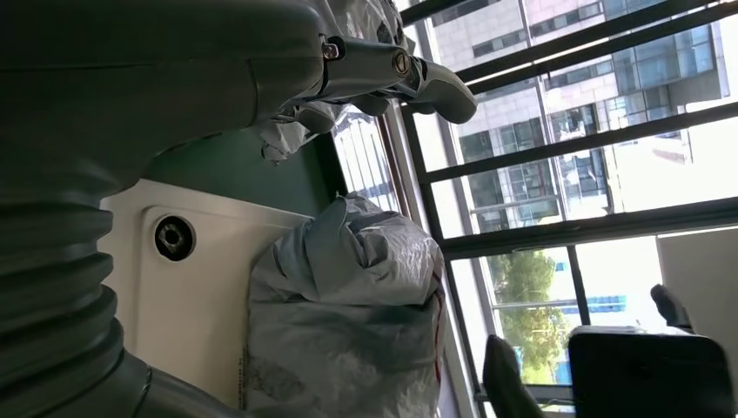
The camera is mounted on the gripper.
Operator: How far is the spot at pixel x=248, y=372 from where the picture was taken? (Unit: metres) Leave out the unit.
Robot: 0.303
